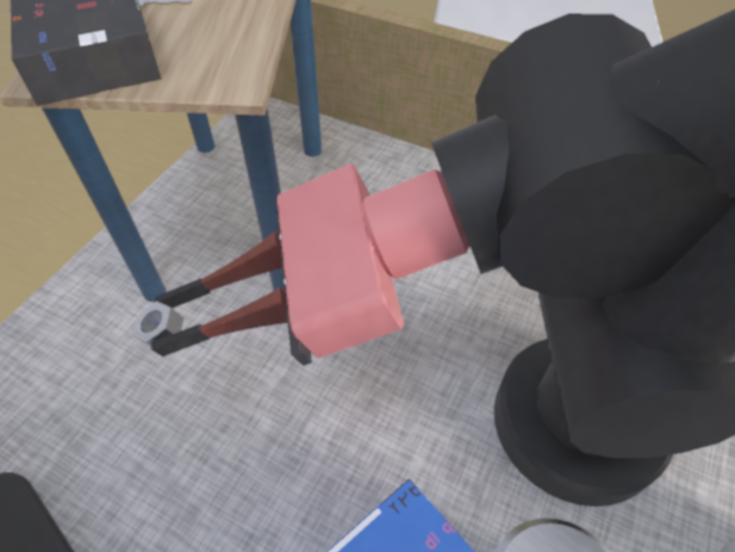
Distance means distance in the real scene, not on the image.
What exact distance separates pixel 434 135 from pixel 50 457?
499mm

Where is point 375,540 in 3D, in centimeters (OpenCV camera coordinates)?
(0.4, 12.1, 25.3)

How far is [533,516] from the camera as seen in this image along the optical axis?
0.416m

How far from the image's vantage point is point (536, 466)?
40.8 cm

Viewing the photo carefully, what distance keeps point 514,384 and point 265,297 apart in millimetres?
230

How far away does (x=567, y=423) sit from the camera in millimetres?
343

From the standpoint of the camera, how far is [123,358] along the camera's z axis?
49.4 centimetres

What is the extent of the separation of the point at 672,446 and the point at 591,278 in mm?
143

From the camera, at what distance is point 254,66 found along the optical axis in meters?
0.354

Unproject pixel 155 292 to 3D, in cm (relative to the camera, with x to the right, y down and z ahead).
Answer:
(-20.1, 1.6, 52.3)

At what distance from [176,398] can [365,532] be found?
27.0cm

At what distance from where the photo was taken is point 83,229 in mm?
1402

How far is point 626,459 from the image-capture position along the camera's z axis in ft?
1.339

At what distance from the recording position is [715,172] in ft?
0.762
